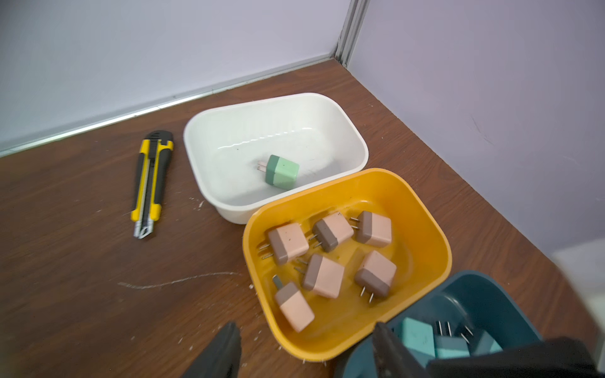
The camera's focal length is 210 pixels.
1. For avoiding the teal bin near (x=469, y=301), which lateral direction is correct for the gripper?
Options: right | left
left
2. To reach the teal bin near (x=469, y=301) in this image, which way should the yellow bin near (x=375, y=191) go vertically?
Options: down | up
down
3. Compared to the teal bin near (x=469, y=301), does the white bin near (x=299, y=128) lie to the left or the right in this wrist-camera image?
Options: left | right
left
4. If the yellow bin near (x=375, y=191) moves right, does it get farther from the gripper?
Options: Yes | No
Yes
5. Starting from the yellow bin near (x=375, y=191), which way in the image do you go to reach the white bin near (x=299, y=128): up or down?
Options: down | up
up
